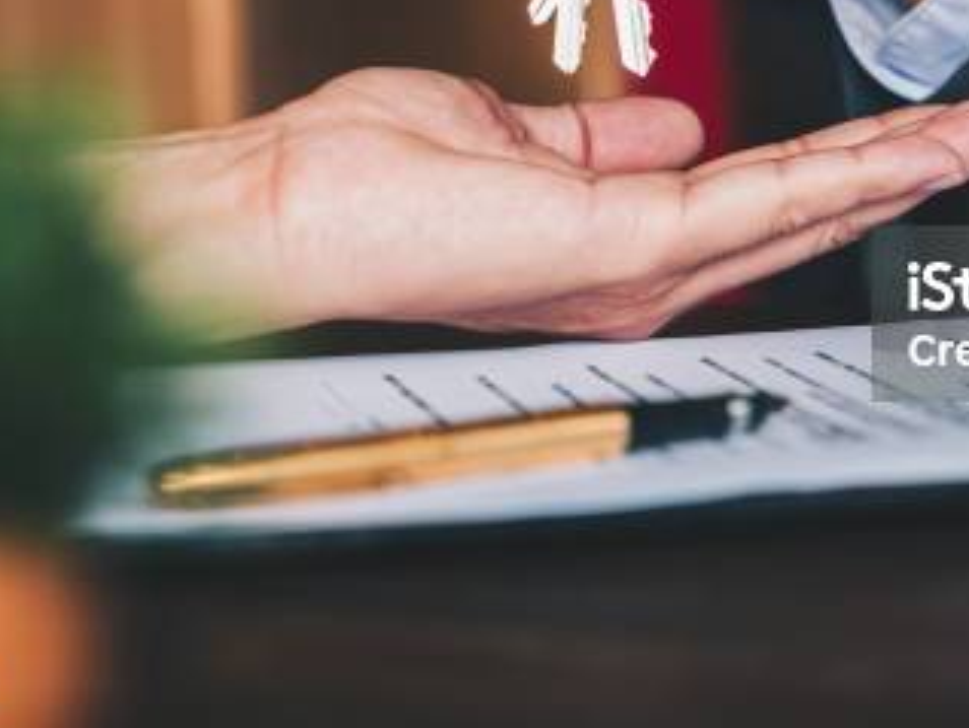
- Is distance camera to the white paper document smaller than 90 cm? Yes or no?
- yes
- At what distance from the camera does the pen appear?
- 70.5 cm
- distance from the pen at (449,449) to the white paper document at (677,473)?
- 4.5 cm
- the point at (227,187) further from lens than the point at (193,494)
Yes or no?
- yes
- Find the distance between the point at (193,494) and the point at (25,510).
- 10.5 cm
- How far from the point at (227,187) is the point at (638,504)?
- 21.2 cm
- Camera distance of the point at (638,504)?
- 69.8 cm
